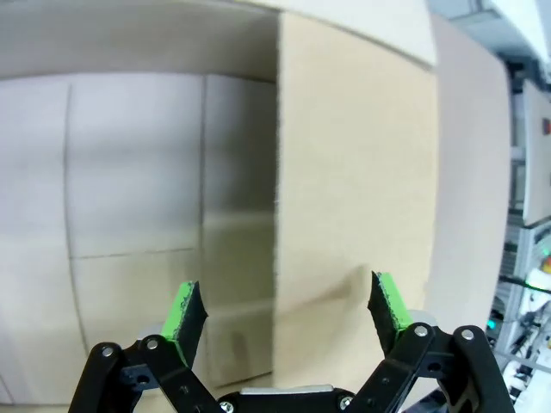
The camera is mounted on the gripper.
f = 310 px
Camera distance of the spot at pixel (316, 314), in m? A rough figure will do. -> Close to 0.14m.
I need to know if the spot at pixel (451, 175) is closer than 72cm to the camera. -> Yep.
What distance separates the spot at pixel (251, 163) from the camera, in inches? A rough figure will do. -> The depth is 9in.
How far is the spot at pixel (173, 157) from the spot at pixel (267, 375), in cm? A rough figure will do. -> Roughly 20cm.
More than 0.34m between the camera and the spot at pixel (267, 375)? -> Nope.
